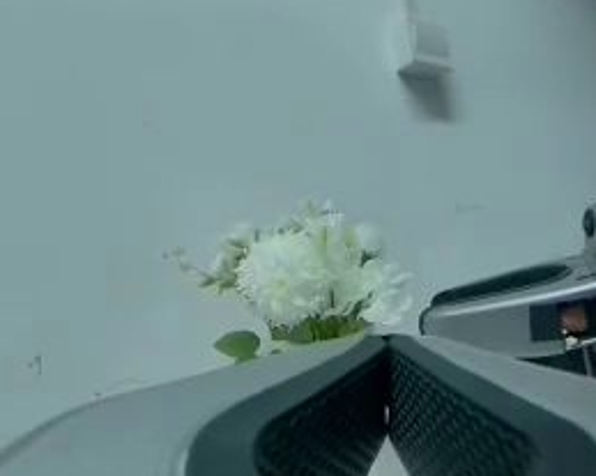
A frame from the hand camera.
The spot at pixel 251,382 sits 8.8 cm from the camera.
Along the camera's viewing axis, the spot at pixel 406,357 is 9.7 cm out.
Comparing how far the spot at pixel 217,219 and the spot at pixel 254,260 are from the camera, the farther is the spot at pixel 217,219.
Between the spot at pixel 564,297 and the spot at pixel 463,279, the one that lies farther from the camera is the spot at pixel 463,279.
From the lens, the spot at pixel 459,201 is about 48.5 cm away.
